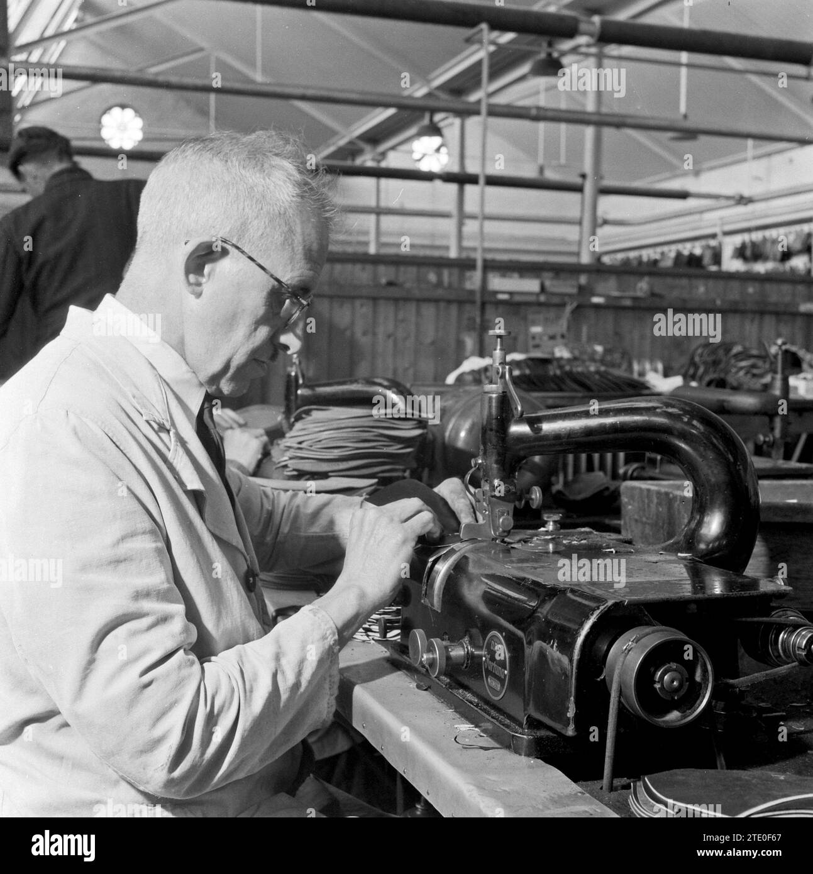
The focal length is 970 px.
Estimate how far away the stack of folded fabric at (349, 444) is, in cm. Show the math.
Edge pixels: (274, 444), (418, 447)
Physical size: about 32.3 cm
Size in pixels = sqrt((418 - 274)^2 + (447 - 444)^2) = 144 px
Distance from the camera = focal length * physical size / size in pixels = 970 * 32.3 / 144 = 217.6 cm
